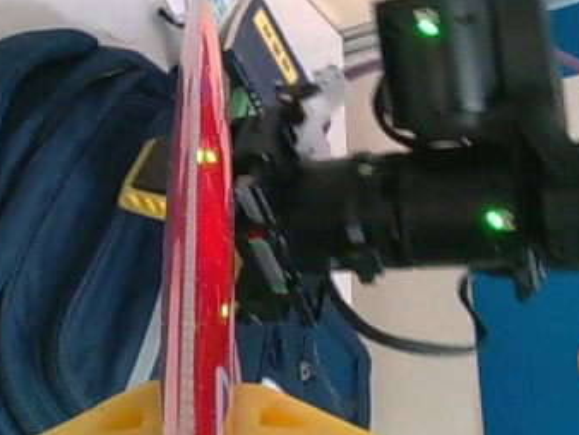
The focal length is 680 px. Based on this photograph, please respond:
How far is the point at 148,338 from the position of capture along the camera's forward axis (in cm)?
37.0

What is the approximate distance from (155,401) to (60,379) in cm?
26.1

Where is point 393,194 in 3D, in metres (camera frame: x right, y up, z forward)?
(0.045, 0.011, 0.309)

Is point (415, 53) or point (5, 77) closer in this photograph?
point (415, 53)

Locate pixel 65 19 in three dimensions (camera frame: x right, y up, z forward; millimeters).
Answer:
(-162, 143, 464)

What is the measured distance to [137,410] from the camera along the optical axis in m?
0.08

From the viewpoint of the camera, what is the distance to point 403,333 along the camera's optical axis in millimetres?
871

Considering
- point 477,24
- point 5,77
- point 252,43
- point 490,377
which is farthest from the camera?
point 490,377

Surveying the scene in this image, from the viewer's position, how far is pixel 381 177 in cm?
31.2

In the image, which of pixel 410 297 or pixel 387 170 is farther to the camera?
pixel 410 297

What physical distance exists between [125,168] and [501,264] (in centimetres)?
22.1

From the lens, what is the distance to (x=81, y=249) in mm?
355

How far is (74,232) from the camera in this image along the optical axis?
35.3cm

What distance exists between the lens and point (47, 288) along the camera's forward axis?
13.01 inches

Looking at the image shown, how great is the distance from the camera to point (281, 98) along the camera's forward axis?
1.280 feet

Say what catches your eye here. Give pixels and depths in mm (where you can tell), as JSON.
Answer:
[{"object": "backpack", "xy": [40, 208], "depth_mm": 329}, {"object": "red book", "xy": [202, 278]}]

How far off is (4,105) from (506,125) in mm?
241
